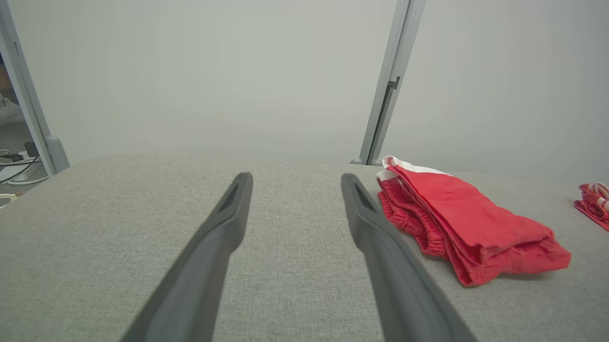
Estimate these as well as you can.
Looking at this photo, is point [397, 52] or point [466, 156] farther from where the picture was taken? Point [466, 156].
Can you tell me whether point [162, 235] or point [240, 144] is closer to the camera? Point [162, 235].
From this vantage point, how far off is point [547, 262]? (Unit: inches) 8.7 inches.
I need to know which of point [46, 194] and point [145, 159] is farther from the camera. Point [145, 159].
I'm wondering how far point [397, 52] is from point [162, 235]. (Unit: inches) 26.4 inches.
